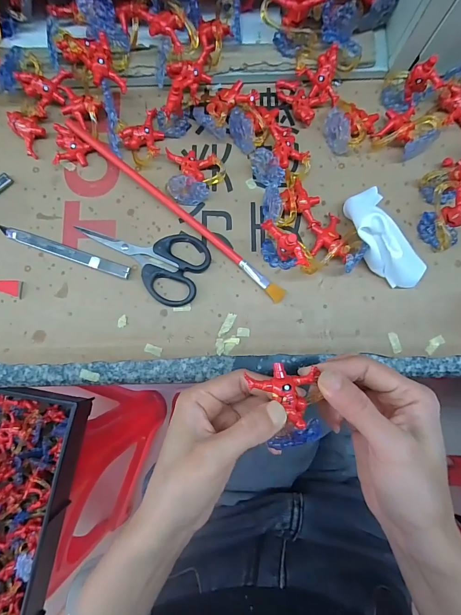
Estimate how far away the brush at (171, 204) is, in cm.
30.1
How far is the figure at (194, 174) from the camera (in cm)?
29.8
